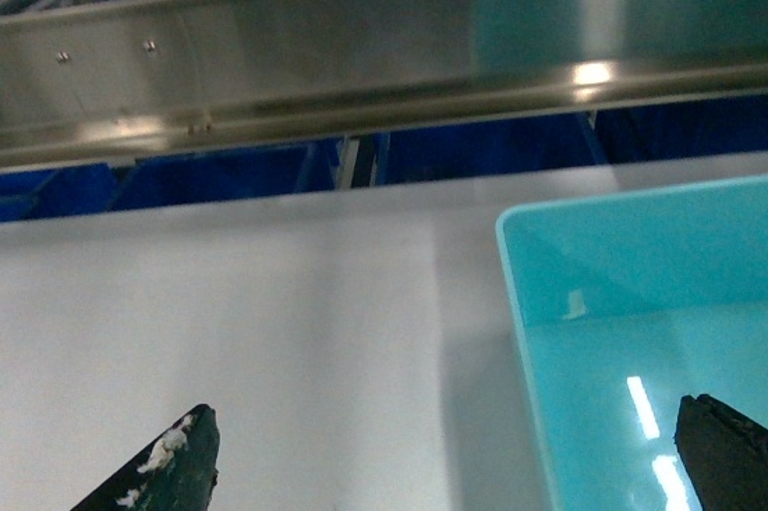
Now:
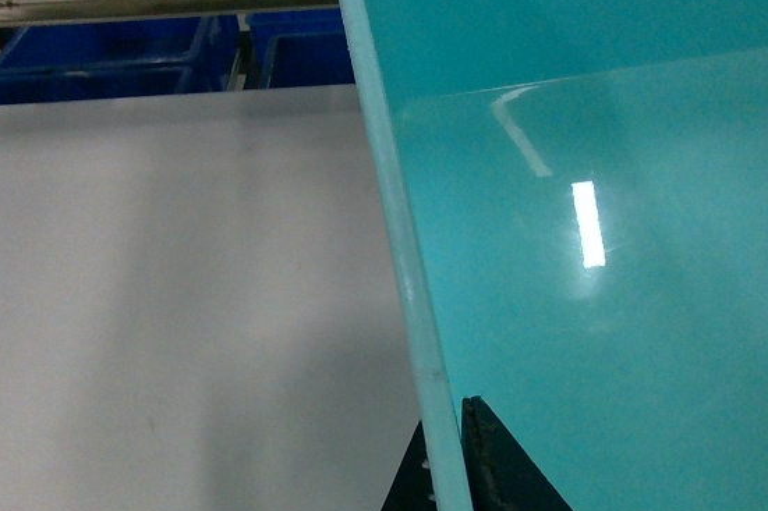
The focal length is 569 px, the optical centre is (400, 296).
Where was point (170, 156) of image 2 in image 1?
[305, 257]
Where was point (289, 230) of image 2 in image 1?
[417, 329]
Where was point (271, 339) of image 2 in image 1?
[405, 439]
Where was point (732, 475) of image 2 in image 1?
out of view
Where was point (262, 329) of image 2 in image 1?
[397, 429]
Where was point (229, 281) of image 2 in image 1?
[363, 380]
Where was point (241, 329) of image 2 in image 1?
[377, 428]
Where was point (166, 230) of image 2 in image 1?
[304, 328]
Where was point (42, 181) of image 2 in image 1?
[196, 282]
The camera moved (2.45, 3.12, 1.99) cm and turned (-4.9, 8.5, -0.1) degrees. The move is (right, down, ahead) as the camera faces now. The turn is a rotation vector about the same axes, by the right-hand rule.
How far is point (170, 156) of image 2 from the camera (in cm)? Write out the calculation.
In image 1: (305, 257)
Lens distortion: small
Corrected for the turn = (305, 257) rotated by (4.9, -8.5, 0.1) degrees = (214, 205)
Shift in y = 205 − 156 = 49 px
Pixels from centre = 205 − 296 = -91 px
Depth = (focal length × move down − pixels from centre × move ahead) / shift = (569 × 3.12 − (-91) × 1.99) / 49 = (1775.28 − (-181.09)) / 49 = 1956.37 / 49 = 39.9 cm
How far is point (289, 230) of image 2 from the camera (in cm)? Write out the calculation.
In image 1: (417, 329)
Lens distortion: small
Corrected for the turn = (417, 329) rotated by (4.9, -8.5, 0.1) degrees = (332, 280)
Shift in y = 280 − 230 = 50 px
Pixels from centre = 280 − 296 = -16 px
Depth = (focal length × move down − pixels from centre × move ahead) / shift = (569 × 3.12 − (-16) × 1.99) / 50 = (1775.28 − (-31.84)) / 50 = 1807.12 / 50 = 36.1 cm
